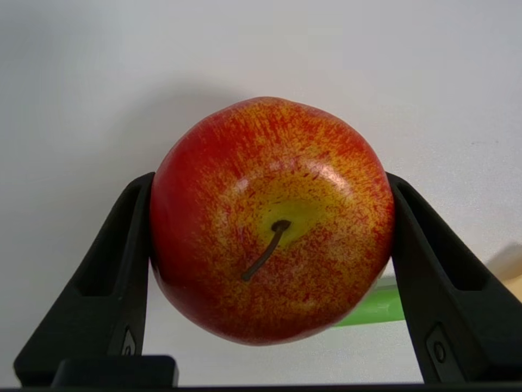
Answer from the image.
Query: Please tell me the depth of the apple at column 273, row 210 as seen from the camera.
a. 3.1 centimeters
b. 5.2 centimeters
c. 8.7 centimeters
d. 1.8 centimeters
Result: c. 8.7 centimeters
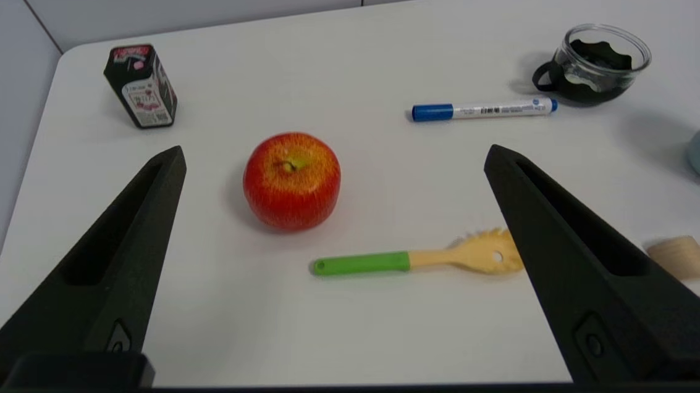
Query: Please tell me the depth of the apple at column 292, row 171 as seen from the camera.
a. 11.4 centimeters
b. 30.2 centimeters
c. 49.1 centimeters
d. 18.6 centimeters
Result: b. 30.2 centimeters
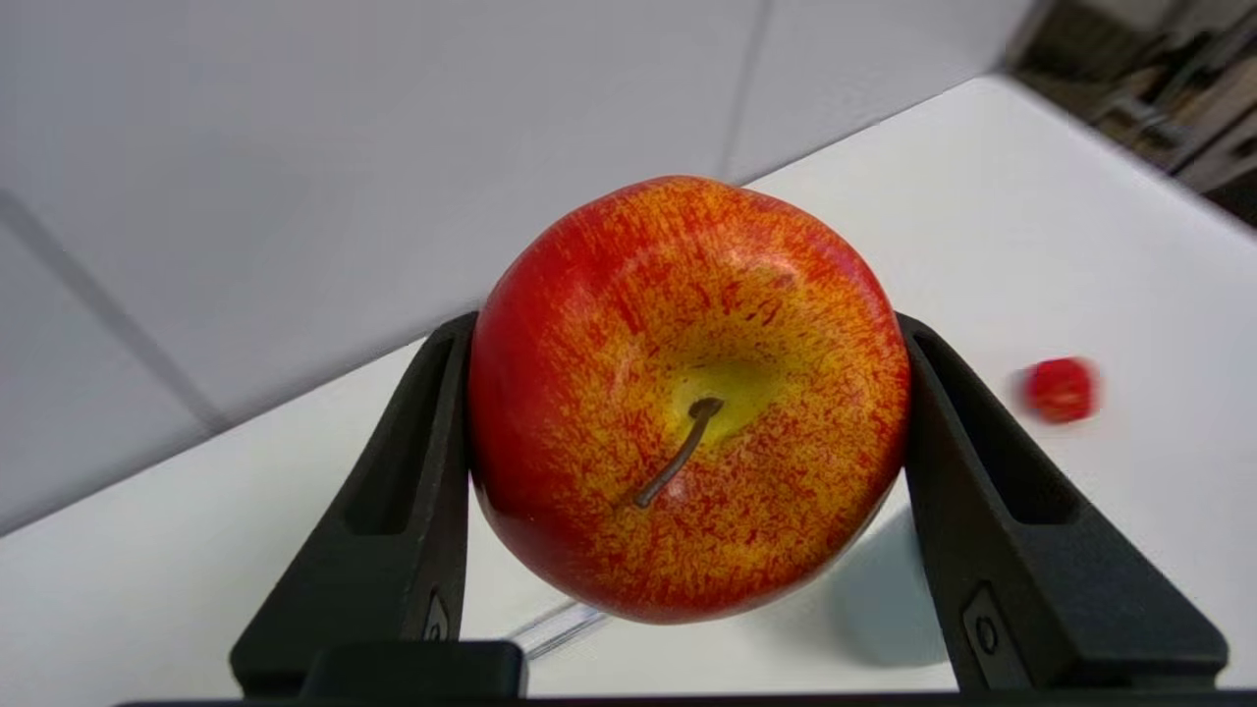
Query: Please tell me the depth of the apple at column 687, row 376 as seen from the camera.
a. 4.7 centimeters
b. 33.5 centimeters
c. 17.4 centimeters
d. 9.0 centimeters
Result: d. 9.0 centimeters
